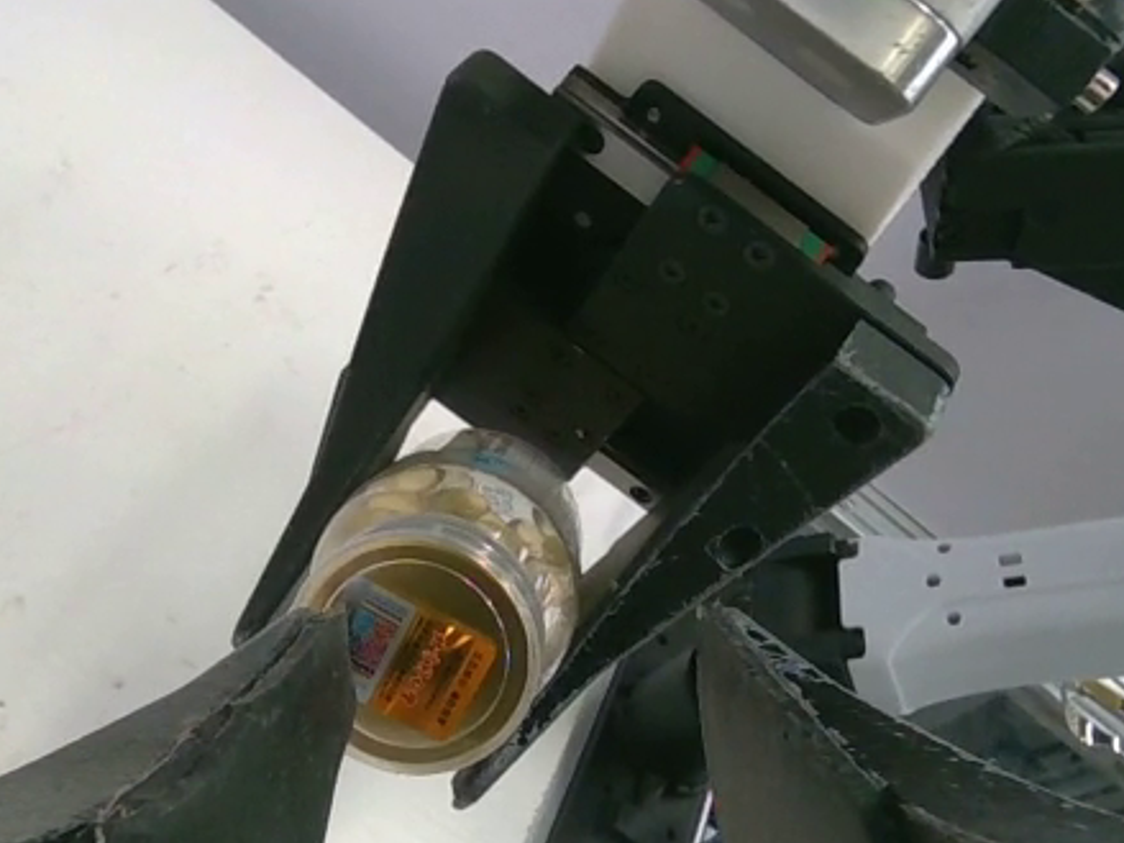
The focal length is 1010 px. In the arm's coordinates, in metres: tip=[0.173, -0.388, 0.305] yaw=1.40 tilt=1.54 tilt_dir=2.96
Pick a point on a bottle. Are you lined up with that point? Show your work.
Bottle: at (451, 557)
Going straight down, the gripper lands at: (505, 638)
Error right in the picture ≈ -0.011 m
Error up in the picture ≈ 0.009 m
Picture right, in the arm's axes = (cos(yaw), sin(yaw)) = (cos(1.40), sin(1.40)) = (0.170, 0.985)
Picture up, in the arm's axes = (-sin(yaw), cos(yaw)) = (-0.985, 0.170)
Move = error right * picture right + error up * picture up = -0.011 * (0.170, 0.985) + 0.009 * (-0.985, 0.170) = (-0.011, -0.009) m
Target = tip + move = (0.173, -0.388) + (-0.011, -0.009) = (0.162, -0.397) m
Length of the move = sqrt((-0.011)^2 + (-0.009)^2) = 0.014 m
Lined up (within 0.02 m)? 0.014 < 0.02, so yes
